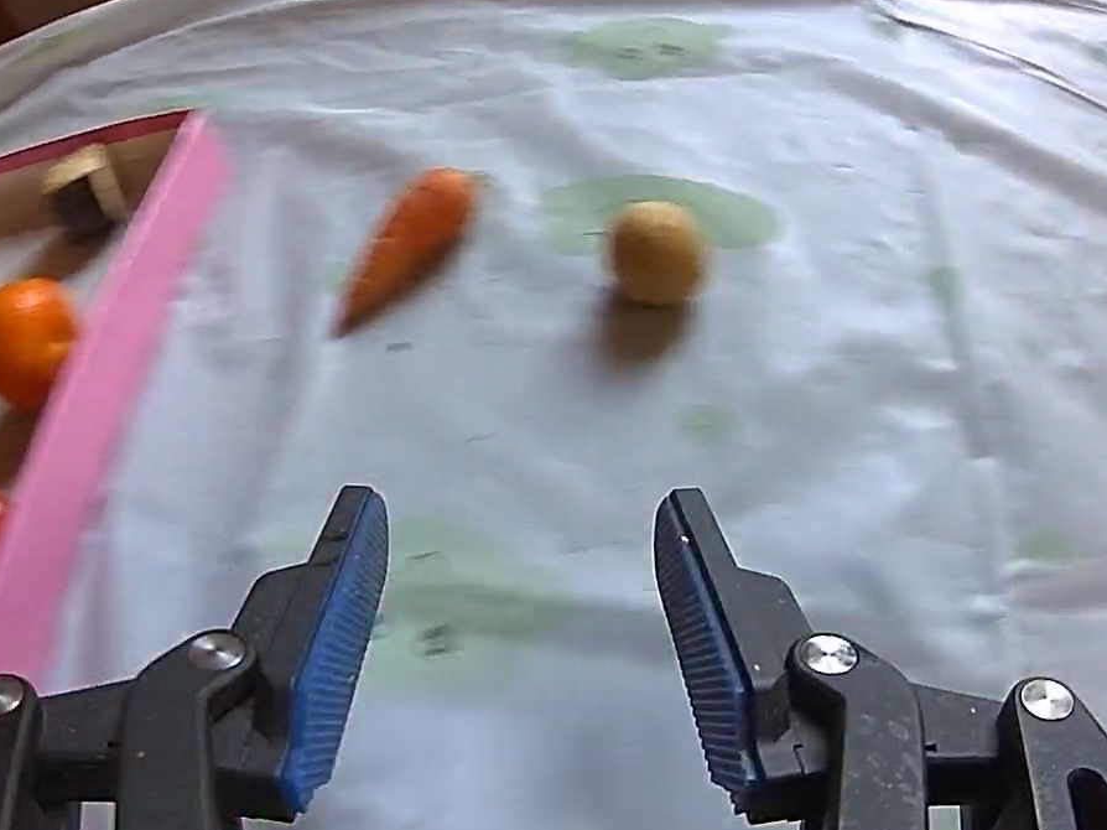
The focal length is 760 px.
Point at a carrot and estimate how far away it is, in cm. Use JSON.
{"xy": [409, 244], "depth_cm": 21.2}
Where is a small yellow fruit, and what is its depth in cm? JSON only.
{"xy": [658, 252], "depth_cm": 18.2}
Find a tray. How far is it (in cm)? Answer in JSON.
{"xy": [77, 432], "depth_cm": 17.6}
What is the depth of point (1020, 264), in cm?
17.5
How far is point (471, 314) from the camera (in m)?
0.205
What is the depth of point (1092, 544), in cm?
12.2
